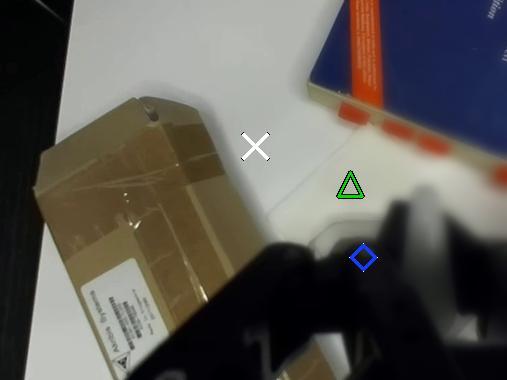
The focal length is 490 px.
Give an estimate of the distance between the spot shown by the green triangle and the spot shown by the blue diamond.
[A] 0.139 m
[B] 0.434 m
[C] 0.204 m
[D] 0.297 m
[D]

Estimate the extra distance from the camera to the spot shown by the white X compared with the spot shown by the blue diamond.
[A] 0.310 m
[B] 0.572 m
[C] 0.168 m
[A]

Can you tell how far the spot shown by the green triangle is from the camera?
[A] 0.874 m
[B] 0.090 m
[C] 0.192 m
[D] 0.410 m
[D]

